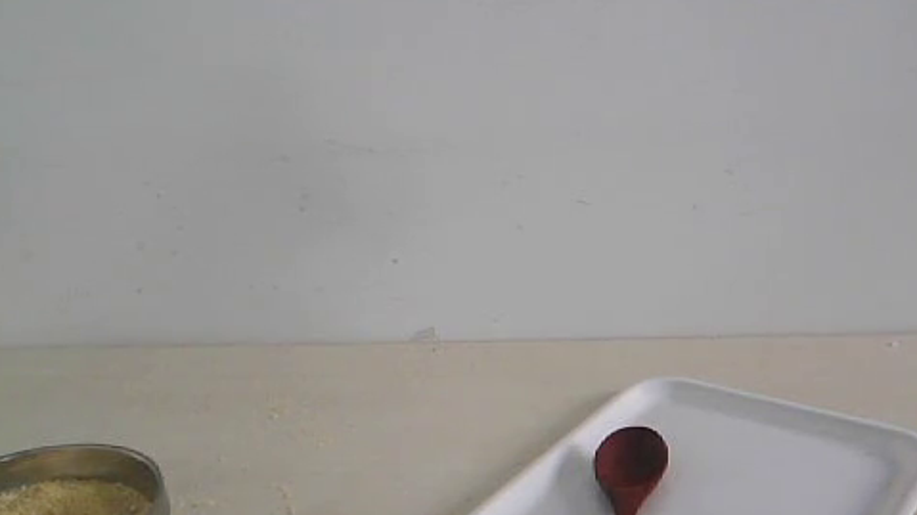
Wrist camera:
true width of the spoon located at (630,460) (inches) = 1.5
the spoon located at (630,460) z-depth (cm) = 52.6
